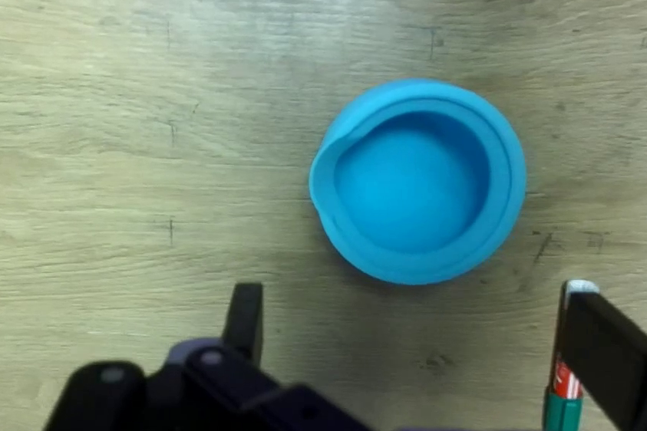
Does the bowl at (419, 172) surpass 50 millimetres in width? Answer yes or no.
yes

